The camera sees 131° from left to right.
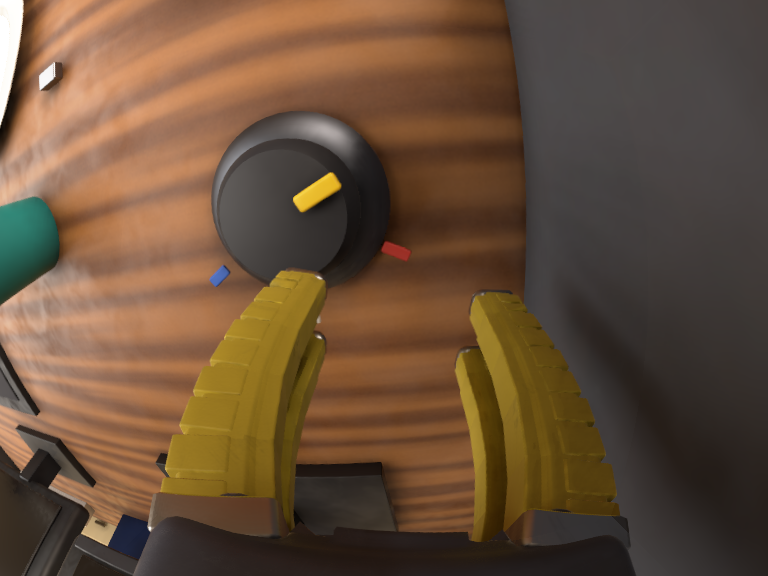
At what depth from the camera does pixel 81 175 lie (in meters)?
0.198

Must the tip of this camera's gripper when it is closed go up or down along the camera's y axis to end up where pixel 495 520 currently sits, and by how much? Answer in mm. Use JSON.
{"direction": "down", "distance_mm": 49}

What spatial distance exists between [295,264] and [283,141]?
2.75 inches

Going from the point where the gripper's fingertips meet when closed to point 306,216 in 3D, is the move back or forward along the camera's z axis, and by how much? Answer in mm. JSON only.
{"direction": "forward", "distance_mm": 28}

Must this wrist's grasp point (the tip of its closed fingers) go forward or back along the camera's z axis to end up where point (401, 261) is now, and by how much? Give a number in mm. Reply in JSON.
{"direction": "forward", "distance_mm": 88}

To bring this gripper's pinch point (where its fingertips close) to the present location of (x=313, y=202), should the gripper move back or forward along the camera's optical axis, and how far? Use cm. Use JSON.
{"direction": "forward", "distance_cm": 2.1}

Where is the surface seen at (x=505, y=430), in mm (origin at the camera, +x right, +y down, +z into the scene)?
(35, 41, 86)

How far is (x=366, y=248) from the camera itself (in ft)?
0.698

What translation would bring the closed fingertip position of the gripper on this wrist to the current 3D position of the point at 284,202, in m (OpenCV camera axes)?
(-0.058, -0.064, 0.025)

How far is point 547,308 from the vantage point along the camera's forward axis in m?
0.200

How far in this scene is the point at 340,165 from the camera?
174 millimetres

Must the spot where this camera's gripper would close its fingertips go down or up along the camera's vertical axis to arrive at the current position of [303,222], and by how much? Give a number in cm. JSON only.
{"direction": "up", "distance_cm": 5.3}

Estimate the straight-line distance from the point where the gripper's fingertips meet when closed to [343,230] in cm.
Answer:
6.7

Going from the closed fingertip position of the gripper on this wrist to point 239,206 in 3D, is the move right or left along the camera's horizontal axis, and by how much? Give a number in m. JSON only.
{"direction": "left", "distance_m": 0.086}

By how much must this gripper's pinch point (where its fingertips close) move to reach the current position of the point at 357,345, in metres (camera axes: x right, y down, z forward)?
(-0.026, 0.027, 0.117)

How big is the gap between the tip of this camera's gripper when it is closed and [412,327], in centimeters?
11.2

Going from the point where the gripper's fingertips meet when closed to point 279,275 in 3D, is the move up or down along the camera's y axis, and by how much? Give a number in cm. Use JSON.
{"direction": "up", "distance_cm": 2.3}

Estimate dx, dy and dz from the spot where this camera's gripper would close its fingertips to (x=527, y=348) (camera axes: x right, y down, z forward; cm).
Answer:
(4.2, 0.2, -4.3)

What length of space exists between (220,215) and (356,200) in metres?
0.080

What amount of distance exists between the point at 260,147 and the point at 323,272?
81 mm
